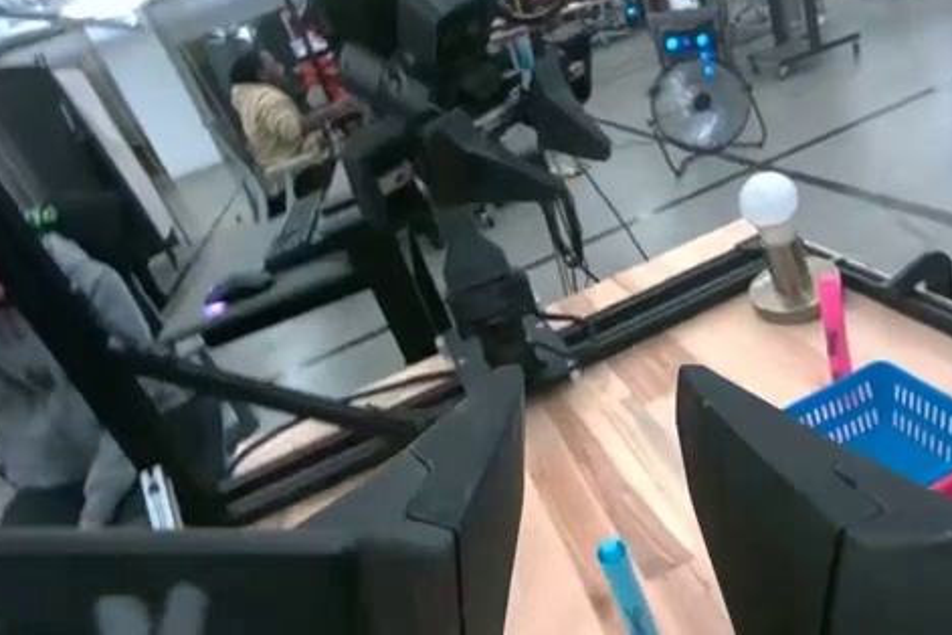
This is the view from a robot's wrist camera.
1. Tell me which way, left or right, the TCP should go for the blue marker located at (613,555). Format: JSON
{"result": "right"}
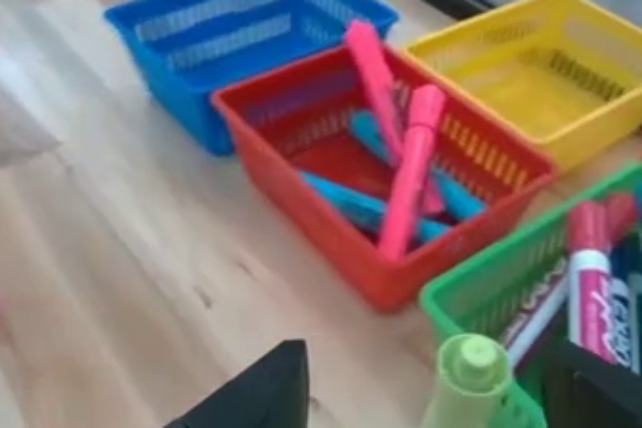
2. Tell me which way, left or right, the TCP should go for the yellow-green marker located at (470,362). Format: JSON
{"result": "right"}
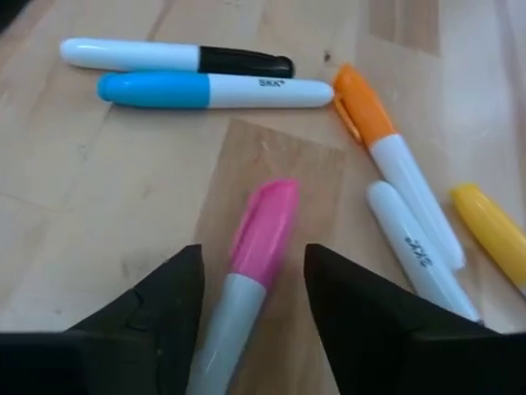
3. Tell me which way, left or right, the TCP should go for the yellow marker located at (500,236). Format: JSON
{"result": "right"}
